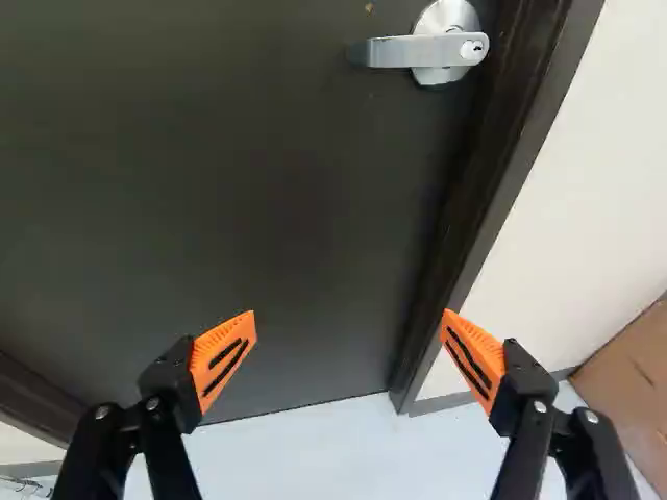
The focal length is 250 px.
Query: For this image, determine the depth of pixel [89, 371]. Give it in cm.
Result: Approximately 58.4 cm.
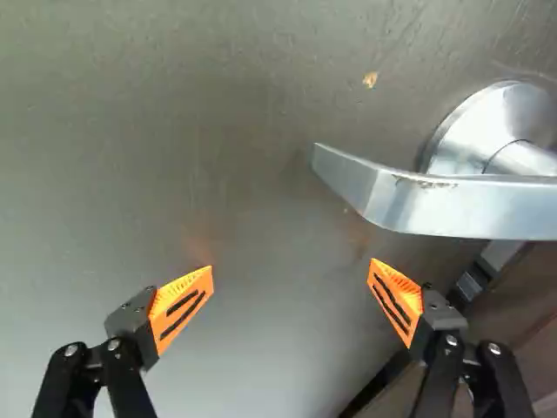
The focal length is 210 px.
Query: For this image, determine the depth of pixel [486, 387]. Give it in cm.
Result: Approximately 9.5 cm.
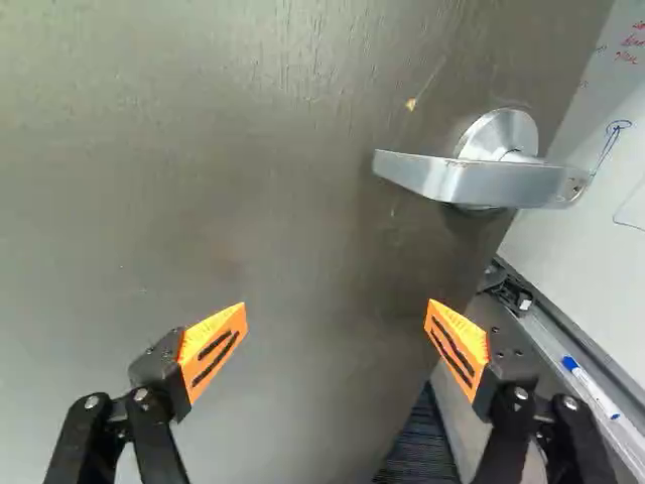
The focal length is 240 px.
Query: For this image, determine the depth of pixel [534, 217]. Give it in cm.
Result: Approximately 63.1 cm.
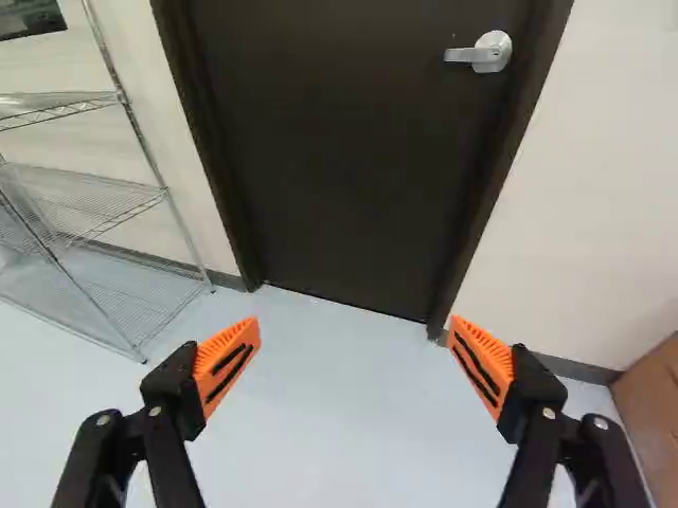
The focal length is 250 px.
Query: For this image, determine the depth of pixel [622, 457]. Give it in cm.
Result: Approximately 8.4 cm.
